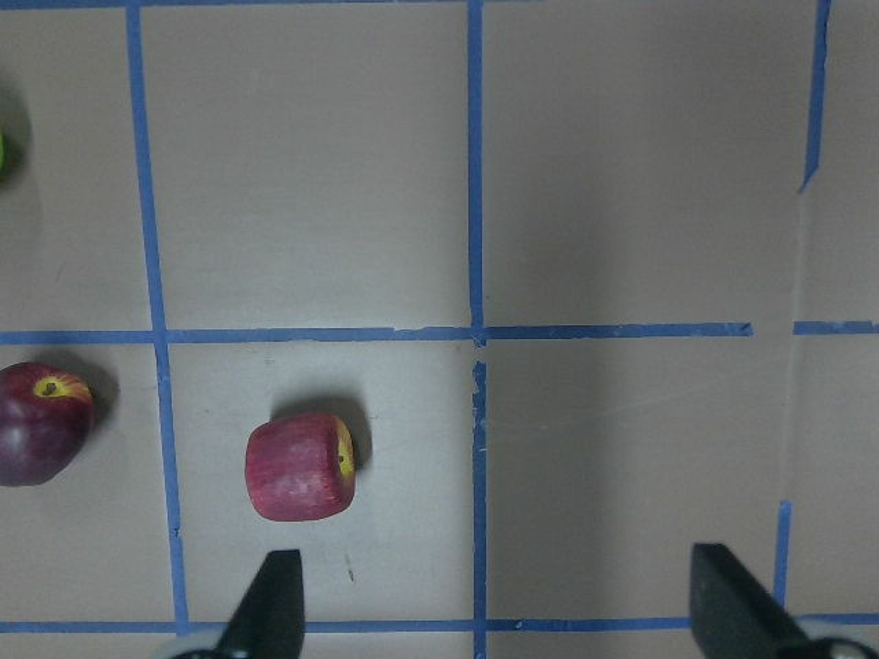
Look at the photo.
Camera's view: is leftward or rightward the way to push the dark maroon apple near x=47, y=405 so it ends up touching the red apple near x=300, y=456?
Rightward.
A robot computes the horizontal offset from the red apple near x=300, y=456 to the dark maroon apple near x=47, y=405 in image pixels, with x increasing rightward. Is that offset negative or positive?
Negative.
